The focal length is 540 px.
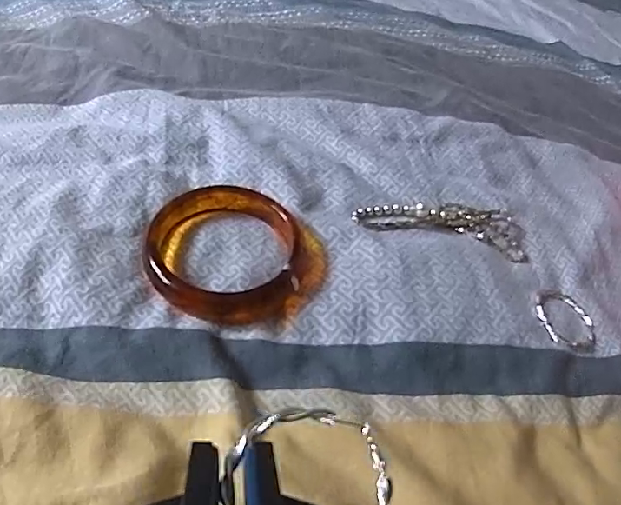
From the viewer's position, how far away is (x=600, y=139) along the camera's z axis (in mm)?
407

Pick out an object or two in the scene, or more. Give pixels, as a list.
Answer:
- twisted silver wire hoop [310, 472]

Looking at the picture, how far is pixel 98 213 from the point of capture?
246 mm

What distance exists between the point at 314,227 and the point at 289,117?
9.6cm

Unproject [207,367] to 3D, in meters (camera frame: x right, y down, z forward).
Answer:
(-0.040, 0.045, 0.202)

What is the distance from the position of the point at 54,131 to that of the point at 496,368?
0.274 m

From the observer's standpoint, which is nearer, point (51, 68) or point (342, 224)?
point (342, 224)

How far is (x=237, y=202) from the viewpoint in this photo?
0.856ft

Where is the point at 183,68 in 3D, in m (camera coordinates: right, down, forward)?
(-0.087, -0.134, 0.360)

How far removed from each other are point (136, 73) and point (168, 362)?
0.772 feet

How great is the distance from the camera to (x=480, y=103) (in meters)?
0.382

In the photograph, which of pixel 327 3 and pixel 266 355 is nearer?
pixel 266 355

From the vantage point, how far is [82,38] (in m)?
0.386

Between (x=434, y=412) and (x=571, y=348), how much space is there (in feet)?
0.299

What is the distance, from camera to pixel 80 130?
290mm

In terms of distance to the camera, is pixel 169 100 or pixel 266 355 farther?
pixel 169 100

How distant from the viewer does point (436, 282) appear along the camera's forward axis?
0.823 feet

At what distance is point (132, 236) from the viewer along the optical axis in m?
0.241
